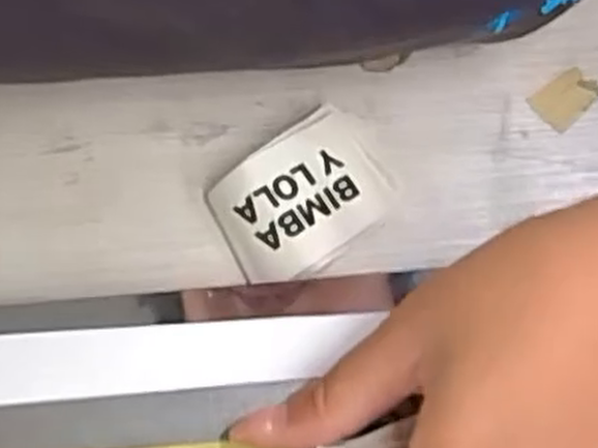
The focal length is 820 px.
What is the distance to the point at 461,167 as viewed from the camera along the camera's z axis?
0.286 metres

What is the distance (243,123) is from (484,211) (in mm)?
91

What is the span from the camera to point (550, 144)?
0.289 metres

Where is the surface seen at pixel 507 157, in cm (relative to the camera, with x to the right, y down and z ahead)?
(7.4, -2.4, 28.8)

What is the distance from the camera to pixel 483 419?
19.1cm

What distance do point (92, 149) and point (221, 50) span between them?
9.2 centimetres

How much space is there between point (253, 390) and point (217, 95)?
11.0 cm

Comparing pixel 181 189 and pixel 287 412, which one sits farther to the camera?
pixel 181 189

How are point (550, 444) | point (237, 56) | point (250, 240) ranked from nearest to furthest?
1. point (550, 444)
2. point (237, 56)
3. point (250, 240)

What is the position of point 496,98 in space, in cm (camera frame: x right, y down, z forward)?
(7.2, -4.6, 29.4)

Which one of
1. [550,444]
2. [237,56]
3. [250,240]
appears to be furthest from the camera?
[250,240]

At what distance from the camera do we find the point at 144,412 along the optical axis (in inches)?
9.73

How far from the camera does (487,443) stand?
0.190 metres

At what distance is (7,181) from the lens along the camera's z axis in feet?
0.949

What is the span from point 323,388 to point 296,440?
0.016 m

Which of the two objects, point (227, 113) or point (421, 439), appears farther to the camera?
point (227, 113)

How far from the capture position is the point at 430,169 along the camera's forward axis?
0.284 metres

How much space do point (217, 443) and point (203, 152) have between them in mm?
102

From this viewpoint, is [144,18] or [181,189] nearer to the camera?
[144,18]

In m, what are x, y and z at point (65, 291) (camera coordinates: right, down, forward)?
(-0.076, 0.022, 0.274)

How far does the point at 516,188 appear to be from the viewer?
284 mm

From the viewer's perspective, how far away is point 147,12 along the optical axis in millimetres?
195

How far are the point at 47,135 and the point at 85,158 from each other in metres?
0.017
